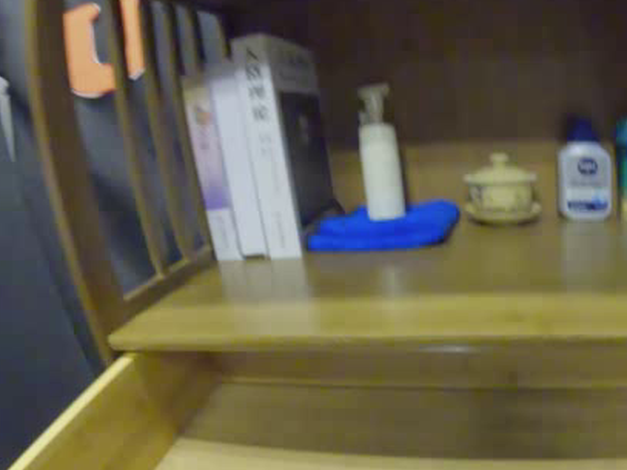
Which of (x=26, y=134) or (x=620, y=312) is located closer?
(x=620, y=312)

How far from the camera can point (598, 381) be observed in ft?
1.280

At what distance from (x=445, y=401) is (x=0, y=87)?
1.247 metres

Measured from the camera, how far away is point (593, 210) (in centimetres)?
52.3

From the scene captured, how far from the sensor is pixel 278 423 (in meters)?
0.410

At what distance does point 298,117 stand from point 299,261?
0.189 metres

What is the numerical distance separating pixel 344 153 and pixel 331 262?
0.216 meters

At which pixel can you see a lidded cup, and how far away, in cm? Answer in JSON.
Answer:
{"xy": [501, 188], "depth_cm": 52.5}

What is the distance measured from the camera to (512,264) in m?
0.412

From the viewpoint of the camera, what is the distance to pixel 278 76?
0.506 meters

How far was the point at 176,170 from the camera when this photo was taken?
54.6 centimetres

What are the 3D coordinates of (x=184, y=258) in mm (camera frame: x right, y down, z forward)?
(-138, 24, 531)

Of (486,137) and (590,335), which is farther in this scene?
(486,137)

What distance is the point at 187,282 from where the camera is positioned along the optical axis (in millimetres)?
504

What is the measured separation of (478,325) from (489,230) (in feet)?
0.832

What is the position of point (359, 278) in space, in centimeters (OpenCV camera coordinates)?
(3.9, 4.2, 43.0)

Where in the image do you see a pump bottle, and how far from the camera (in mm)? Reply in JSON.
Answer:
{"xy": [379, 154], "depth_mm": 576}

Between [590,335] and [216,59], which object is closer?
[590,335]

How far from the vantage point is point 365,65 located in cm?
59.5

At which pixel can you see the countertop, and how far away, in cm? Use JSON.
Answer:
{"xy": [469, 308], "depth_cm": 33.1}

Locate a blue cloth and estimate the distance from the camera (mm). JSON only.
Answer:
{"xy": [384, 228], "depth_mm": 536}
